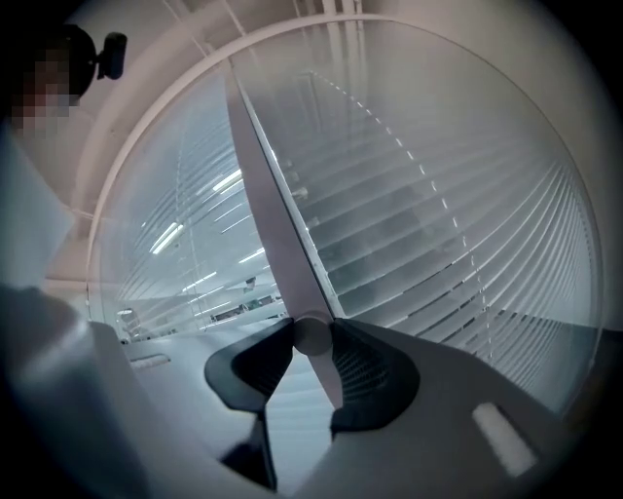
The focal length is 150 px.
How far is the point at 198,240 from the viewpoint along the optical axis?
0.201 metres

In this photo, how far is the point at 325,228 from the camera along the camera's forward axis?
0.145 meters

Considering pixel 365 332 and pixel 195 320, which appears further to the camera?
pixel 195 320

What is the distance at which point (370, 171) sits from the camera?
142 mm

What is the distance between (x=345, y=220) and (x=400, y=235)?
0.057 metres

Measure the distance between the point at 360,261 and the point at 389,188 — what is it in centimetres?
8.3

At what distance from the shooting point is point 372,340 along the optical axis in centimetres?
6.2

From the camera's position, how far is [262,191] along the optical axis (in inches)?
4.97

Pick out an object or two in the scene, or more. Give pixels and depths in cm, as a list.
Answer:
- slim pale tilt wand (275, 229): 11.9 cm

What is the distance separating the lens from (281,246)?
0.115 m

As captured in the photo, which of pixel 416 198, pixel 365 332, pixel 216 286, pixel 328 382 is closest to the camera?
pixel 365 332

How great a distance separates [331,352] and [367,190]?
151 millimetres

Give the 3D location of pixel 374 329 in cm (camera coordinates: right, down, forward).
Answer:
(3.3, 4.5, 7.0)

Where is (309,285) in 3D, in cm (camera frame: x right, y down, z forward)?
(-0.3, 3.0, 11.3)

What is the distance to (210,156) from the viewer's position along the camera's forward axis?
0.737ft

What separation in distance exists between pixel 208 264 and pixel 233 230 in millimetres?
66

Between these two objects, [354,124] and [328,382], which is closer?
[328,382]

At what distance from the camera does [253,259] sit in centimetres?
17.5
